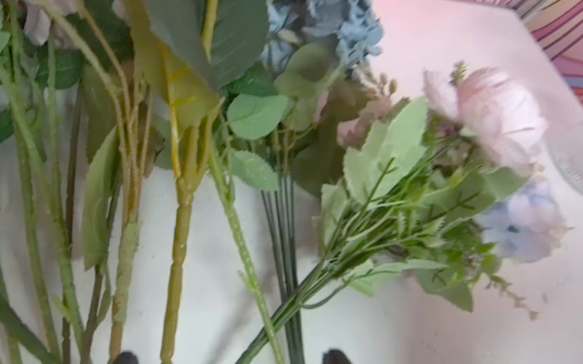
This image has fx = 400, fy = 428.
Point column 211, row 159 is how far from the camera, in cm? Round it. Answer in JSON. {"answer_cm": 23}
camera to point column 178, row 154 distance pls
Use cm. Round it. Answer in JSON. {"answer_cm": 21}
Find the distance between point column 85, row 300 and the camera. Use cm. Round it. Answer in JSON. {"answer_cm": 22}
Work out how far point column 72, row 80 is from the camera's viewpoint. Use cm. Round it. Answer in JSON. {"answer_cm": 23}
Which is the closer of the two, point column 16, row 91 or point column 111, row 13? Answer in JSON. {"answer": "point column 16, row 91"}
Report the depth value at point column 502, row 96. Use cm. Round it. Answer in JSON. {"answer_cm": 23}
